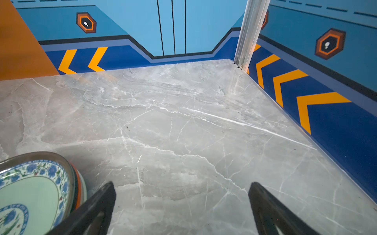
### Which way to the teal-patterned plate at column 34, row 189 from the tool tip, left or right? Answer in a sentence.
With respect to the fingers, the teal-patterned plate at column 34, row 189 is located on the left.

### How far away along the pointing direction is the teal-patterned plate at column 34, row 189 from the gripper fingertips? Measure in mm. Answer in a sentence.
Looking down the gripper's axis, the fingertips are behind the teal-patterned plate at column 34, row 189 by 35 millimeters.

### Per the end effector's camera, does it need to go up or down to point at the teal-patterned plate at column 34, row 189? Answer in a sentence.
For the jaws to point directly at the teal-patterned plate at column 34, row 189, the camera frame direction is down.

